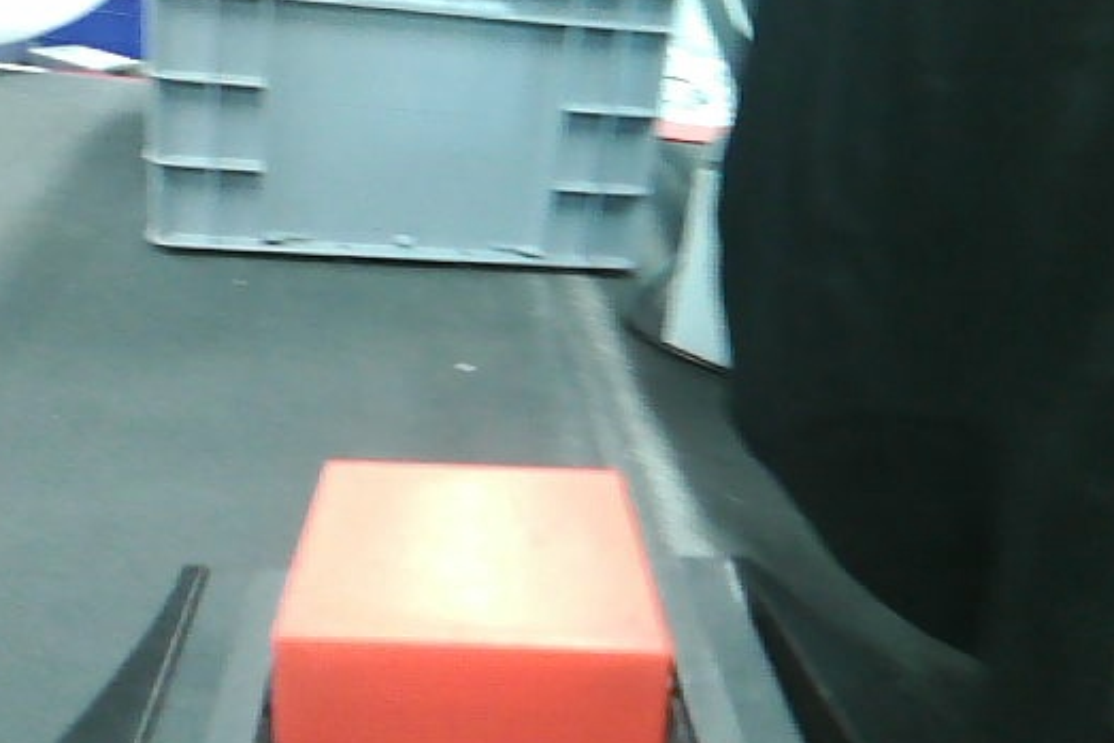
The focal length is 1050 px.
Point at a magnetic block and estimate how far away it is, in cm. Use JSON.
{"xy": [471, 688], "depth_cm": 8.6}
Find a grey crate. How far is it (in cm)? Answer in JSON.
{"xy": [390, 126], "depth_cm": 82.5}
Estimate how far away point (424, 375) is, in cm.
69.4
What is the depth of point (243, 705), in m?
0.104
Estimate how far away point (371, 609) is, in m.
0.089
